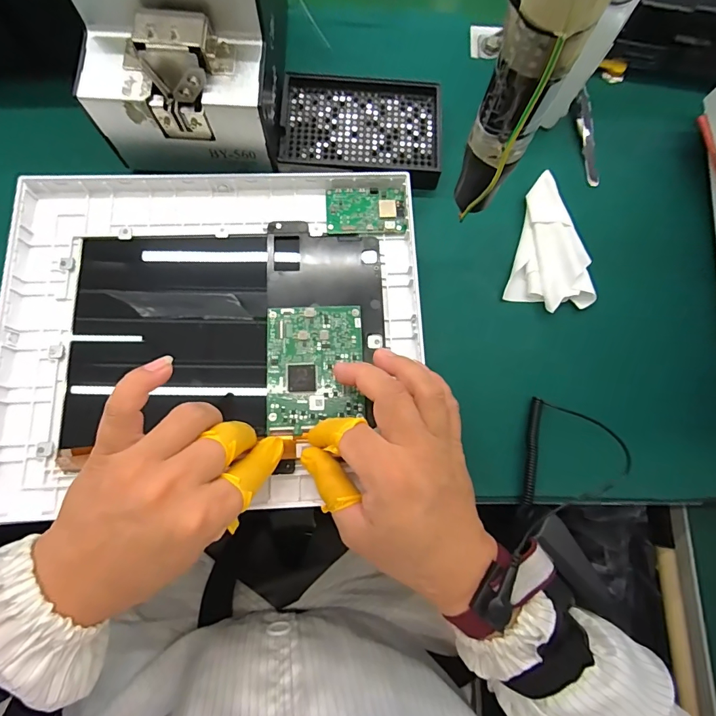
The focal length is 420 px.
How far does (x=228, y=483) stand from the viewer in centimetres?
22.5

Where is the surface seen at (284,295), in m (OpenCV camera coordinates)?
(-0.056, -0.048, 0.317)

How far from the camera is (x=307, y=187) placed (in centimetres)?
34.0

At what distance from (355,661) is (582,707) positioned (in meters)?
0.139

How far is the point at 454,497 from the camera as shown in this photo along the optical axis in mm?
246

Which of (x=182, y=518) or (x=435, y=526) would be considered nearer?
(x=182, y=518)

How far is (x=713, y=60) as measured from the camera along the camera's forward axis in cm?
39.2

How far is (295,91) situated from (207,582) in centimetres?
48.0

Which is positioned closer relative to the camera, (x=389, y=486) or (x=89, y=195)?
(x=389, y=486)

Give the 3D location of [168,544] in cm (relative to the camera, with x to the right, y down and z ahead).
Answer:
(-9.1, 9.0, 20.1)

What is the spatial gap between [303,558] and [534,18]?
0.579 m

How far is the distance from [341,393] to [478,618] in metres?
0.160

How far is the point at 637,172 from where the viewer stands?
0.382m

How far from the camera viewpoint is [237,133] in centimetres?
30.8

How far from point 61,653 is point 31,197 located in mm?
319

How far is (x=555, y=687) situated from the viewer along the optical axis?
0.241m

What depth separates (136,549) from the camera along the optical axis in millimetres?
202

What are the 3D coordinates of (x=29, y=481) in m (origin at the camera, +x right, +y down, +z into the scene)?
(-0.228, 0.086, 0.289)

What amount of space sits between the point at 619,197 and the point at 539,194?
8.9 centimetres

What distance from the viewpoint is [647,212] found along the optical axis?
1.243 ft

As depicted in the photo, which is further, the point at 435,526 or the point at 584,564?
the point at 584,564

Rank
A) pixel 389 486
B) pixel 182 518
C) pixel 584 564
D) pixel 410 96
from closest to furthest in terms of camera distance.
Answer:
pixel 182 518, pixel 389 486, pixel 584 564, pixel 410 96

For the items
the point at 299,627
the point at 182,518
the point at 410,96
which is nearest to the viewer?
the point at 182,518
